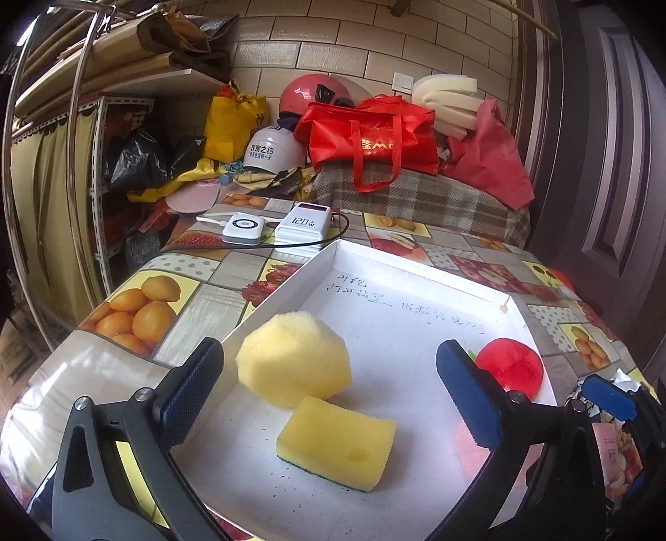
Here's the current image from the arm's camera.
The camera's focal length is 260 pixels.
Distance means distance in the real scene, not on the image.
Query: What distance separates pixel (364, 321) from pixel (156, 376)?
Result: 196 millimeters
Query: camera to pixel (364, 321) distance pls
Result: 253 millimeters
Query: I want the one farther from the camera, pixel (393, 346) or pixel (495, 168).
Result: pixel (495, 168)
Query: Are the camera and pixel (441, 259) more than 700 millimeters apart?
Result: no
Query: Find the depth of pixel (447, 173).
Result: 754 millimeters
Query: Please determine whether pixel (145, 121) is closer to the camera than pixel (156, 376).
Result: no
